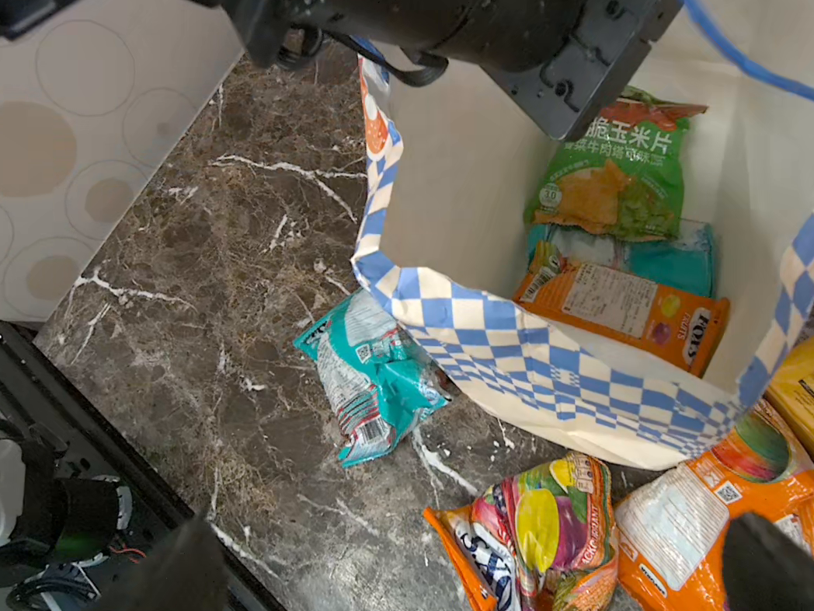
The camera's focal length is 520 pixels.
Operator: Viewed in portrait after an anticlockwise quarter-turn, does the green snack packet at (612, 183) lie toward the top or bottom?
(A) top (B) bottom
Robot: (A) top
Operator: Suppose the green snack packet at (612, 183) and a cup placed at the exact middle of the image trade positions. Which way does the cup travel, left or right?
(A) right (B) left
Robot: (A) right
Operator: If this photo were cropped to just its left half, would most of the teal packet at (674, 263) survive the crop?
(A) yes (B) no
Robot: (B) no
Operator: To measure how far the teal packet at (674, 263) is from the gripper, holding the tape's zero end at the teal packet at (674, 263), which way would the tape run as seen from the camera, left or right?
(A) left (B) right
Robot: (A) left
